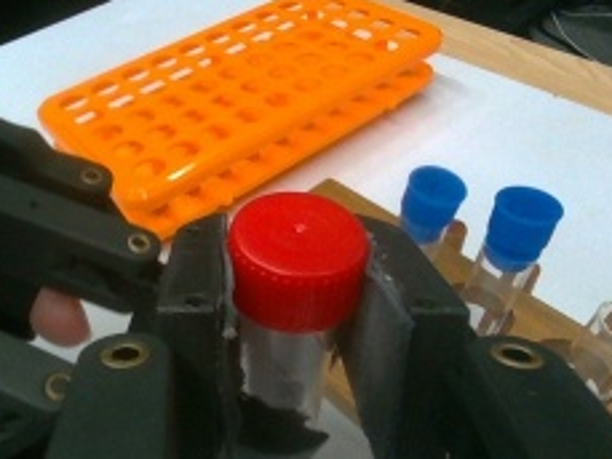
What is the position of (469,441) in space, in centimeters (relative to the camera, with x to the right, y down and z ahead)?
(1.9, 2.6, 7.3)

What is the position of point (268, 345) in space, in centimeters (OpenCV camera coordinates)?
(-0.6, 1.8, 8.8)

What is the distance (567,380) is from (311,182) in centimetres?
29.4

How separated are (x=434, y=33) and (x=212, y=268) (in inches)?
13.81

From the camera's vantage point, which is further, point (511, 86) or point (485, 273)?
point (511, 86)

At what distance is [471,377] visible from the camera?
0.071 metres

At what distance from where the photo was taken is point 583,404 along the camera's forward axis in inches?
2.57

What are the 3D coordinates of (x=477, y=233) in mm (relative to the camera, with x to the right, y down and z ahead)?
(90, 2, 327)

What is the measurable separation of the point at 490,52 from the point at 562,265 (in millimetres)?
258

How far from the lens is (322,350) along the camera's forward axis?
0.299 feet

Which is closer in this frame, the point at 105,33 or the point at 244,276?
the point at 244,276

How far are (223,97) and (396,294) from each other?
0.285m

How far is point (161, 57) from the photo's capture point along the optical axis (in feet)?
1.240

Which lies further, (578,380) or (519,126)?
(519,126)

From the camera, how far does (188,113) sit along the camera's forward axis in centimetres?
33.2

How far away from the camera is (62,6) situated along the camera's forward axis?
1.138m

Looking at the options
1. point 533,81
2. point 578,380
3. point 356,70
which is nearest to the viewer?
point 578,380

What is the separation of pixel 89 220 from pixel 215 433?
62 millimetres

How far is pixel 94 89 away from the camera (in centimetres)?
35.3

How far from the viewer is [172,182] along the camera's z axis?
0.946 feet

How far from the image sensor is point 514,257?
160 millimetres

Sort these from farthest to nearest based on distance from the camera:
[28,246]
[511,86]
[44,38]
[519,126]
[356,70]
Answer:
[44,38], [511,86], [519,126], [356,70], [28,246]

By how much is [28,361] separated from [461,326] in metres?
0.068
